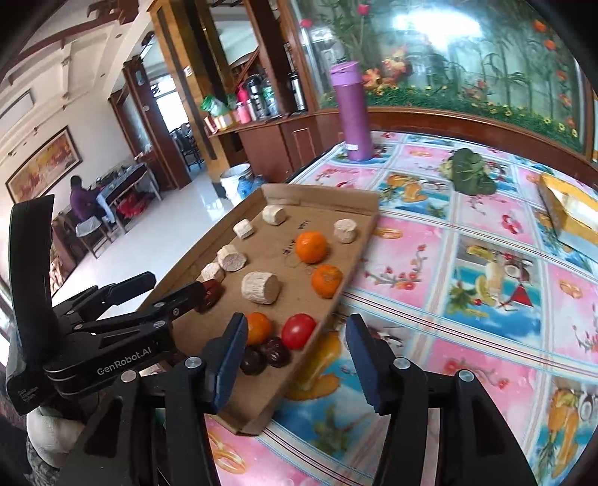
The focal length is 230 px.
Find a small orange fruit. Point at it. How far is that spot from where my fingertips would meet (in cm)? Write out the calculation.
Where the fingertips would meet: at (297, 321), depth ≈ 12.9 cm
Small orange fruit: at (259, 327), depth ≈ 18.8 cm
Forward = object depth − fingertip depth = 18.8 − 12.9 = 5.9 cm
Right of the fingertips ≈ -3.2 cm
Down from the fingertips ≈ 2.3 cm
Distance = √(forward² + right² + down²) = √(5.9² + (-3.2)² + 2.3²) = 7.1 cm
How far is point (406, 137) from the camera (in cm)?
48.0
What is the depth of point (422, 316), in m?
0.183
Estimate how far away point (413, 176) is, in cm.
36.2
